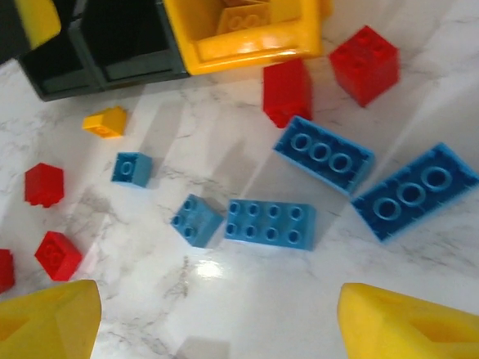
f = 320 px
How far is the blue brick @ (x=333, y=159) from the end of the gripper fingers? roughly 15.3 centimeters
How far is the small blue lego @ (x=132, y=168) from the end of the gripper fingers? roughly 24.0 centimeters
How far is the long blue lego @ (x=438, y=177) from the end of the gripper fingers? roughly 16.5 centimeters
How far is the yellow container @ (x=194, y=6) from the end of the gripper fingers? roughly 26.7 centimeters
